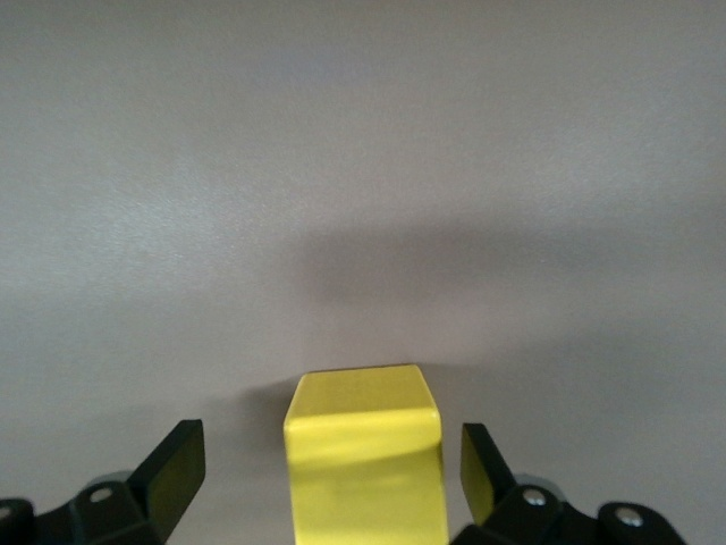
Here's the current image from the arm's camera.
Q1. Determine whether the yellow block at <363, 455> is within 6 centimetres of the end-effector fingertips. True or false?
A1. True.

